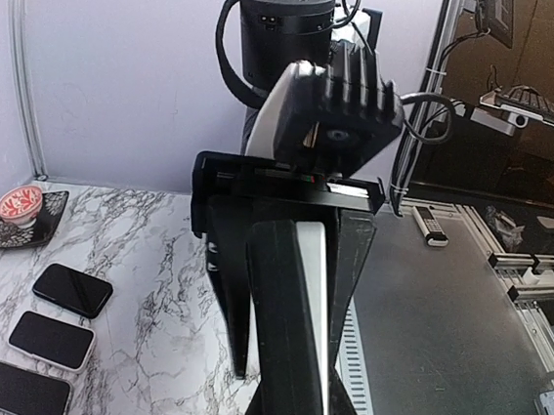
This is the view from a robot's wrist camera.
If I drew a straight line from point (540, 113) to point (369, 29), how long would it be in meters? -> 0.324 m
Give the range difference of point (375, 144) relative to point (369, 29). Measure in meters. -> -0.307 m
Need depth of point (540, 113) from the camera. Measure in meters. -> 0.415 m
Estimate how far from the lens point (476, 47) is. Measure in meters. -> 0.593 m
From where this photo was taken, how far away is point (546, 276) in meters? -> 0.632 m
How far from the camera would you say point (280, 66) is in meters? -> 0.181 m
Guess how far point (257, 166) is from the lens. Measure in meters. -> 0.164 m
